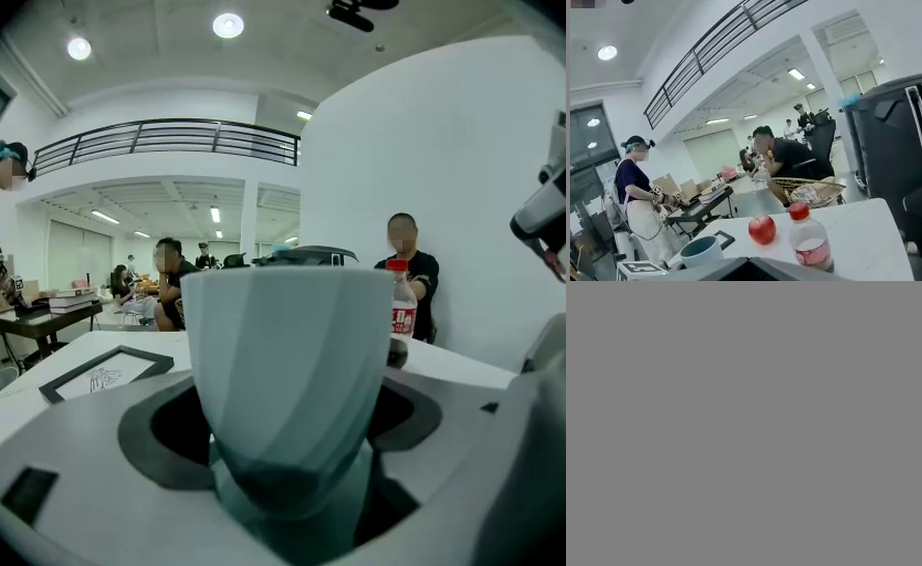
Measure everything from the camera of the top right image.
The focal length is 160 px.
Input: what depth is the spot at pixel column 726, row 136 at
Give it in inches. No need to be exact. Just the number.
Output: 300
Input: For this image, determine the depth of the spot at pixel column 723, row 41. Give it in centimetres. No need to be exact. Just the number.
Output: 323
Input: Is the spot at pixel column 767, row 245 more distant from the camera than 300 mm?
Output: Yes
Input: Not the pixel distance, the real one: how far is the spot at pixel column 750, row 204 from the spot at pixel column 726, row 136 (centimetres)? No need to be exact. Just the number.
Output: 514
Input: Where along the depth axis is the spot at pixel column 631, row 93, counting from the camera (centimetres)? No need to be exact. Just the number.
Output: 500
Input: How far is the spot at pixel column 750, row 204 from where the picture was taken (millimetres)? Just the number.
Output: 2797
